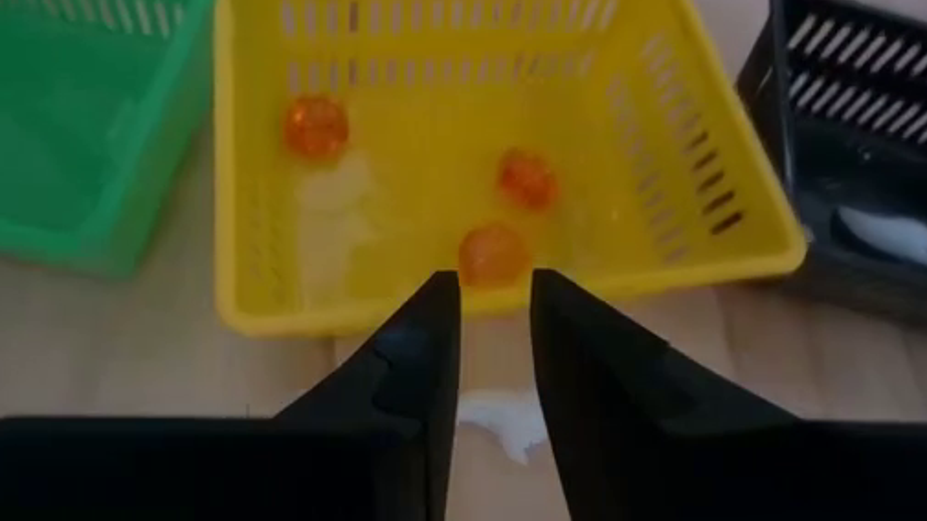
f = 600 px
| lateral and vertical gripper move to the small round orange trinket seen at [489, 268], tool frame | right 1 cm and down 4 cm |
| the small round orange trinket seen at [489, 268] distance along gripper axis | 8 cm |
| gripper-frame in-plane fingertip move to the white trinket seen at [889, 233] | right 17 cm and down 4 cm |
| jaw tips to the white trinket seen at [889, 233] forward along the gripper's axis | 11 cm |
